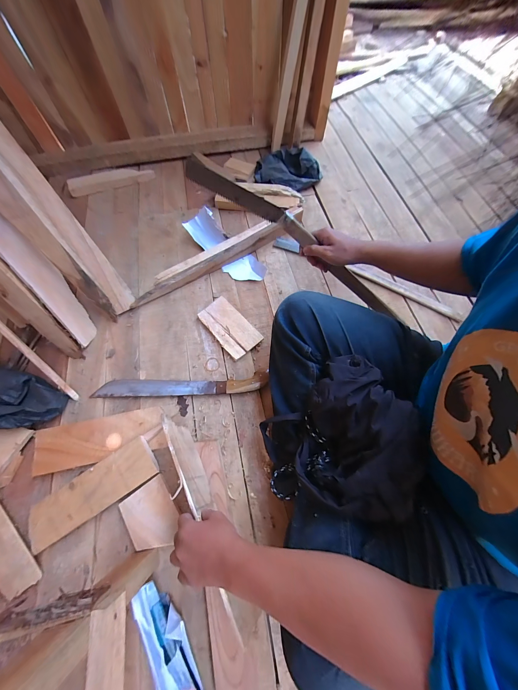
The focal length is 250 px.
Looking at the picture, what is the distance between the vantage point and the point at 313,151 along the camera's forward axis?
1011 millimetres

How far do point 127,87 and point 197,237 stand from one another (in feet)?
2.20

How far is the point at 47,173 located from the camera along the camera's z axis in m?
1.01

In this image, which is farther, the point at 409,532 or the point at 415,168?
the point at 415,168

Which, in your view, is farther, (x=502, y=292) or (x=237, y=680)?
(x=237, y=680)

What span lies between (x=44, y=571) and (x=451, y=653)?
2.089 ft

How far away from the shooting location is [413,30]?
1.53 meters

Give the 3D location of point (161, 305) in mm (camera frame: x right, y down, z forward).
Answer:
(-284, -114, 721)

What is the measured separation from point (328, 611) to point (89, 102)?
4.964 ft

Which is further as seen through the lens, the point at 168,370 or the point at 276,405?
the point at 168,370

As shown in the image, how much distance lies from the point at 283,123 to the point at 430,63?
1.14m

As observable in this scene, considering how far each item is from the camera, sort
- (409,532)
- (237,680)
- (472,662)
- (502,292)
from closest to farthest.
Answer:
(472,662) → (502,292) → (409,532) → (237,680)

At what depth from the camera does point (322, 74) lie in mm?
887

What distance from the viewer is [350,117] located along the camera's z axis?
1.18 m

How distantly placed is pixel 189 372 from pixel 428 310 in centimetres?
67.7

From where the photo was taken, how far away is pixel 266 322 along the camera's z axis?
69.2 cm

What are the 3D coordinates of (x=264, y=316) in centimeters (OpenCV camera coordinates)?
(1.5, -8.2, 70.1)

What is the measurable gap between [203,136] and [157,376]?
1.03m

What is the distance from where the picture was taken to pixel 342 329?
0.46 meters

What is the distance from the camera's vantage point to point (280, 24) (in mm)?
839

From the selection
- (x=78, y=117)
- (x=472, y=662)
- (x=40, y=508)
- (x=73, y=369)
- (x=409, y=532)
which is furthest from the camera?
(x=78, y=117)

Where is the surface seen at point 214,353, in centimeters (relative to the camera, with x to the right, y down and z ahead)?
(-11.7, 2.2, 65.1)

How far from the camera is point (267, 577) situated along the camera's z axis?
283 millimetres
